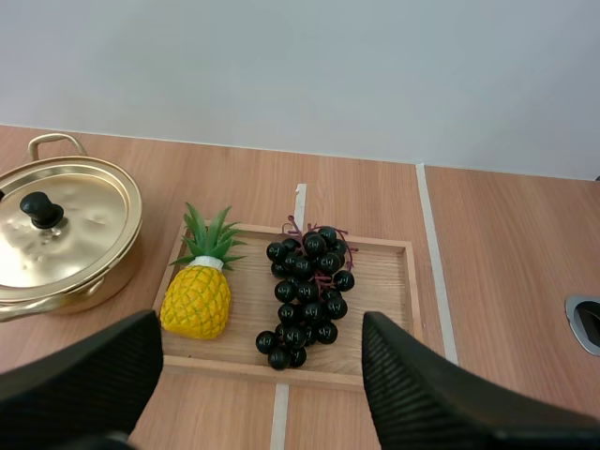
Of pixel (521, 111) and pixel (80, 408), pixel (521, 111) is lower.
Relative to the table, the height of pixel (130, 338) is ten inches.
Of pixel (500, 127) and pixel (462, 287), pixel (462, 287) is lower.
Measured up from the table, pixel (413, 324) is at one inch.
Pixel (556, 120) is four inches above the table.
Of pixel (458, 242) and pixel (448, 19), pixel (448, 19) is higher.
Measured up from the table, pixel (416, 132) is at two inches.
